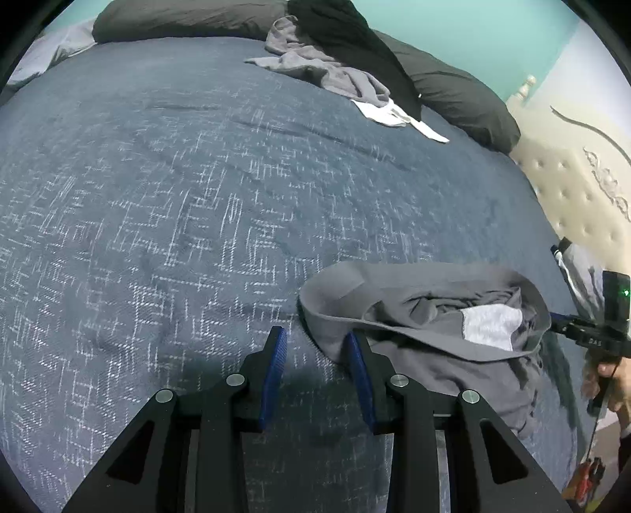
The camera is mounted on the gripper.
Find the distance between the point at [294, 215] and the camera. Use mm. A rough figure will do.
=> 163 millimeters.
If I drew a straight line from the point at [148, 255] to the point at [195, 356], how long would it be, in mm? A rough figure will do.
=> 60 millimeters.
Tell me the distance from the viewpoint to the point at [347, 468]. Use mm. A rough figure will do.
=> 97 millimeters.
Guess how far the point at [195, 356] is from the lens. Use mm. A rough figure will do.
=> 103 millimeters.
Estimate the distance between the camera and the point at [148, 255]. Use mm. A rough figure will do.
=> 109 millimeters.
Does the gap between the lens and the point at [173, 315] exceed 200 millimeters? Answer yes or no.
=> No.
